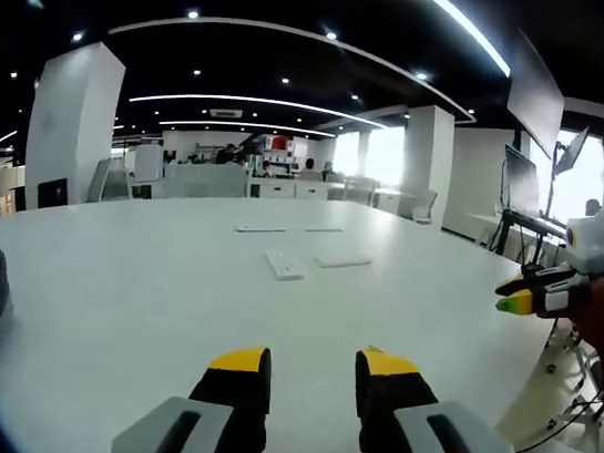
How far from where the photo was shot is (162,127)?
521.8cm

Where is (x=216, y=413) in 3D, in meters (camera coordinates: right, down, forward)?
(-0.027, 0.056, 0.050)

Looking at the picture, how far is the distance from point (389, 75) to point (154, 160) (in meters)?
3.659

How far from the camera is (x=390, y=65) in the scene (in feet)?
8.850

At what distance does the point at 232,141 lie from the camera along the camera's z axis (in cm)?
596.1

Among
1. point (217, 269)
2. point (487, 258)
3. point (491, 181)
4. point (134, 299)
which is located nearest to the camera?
point (134, 299)

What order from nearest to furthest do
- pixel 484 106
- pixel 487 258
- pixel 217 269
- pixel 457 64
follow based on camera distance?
1. pixel 217 269
2. pixel 487 258
3. pixel 457 64
4. pixel 484 106

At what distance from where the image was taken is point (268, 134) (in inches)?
232.83

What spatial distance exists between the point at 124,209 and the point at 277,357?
32.83 inches

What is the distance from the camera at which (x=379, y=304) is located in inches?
10.96

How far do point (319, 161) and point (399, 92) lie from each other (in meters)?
2.771

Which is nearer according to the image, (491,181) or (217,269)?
(217,269)

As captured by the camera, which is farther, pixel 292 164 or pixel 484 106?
pixel 292 164

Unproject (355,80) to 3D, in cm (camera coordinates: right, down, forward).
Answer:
(93.9, -266.4, 357.3)

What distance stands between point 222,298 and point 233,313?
34mm

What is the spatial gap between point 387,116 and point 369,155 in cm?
121.1

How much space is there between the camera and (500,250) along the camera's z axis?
2.331ft

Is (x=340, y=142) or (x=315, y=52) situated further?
(x=340, y=142)

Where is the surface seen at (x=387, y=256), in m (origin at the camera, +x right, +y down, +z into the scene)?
(0.177, 0.061, 0.461)

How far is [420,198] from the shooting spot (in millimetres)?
3273

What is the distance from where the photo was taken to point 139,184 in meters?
1.902

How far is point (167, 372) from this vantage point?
13.7cm

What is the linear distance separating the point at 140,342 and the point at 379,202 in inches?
121.93
